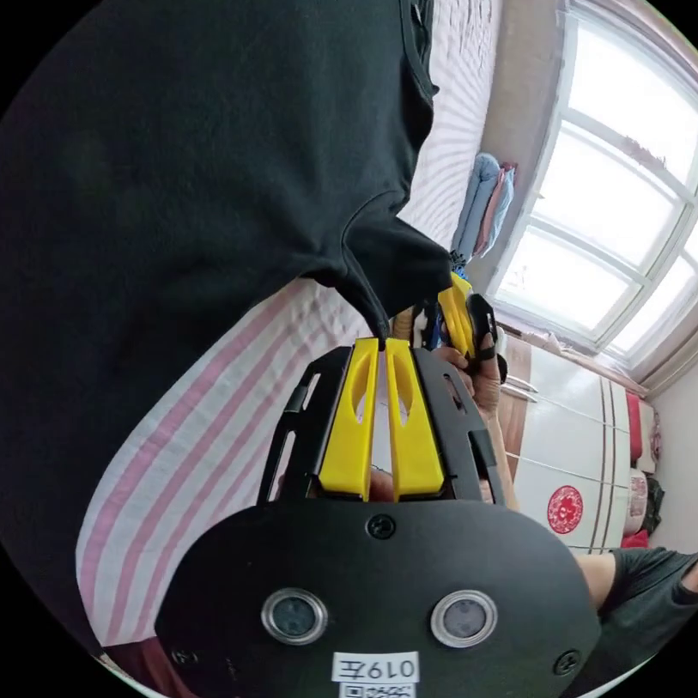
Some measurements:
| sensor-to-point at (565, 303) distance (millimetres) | 1691 |
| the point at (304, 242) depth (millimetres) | 150 |
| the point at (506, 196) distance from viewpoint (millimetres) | 872 |
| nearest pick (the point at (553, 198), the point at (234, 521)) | point at (234, 521) |
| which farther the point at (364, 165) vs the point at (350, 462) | point at (364, 165) |
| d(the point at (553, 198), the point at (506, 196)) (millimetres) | 806 |
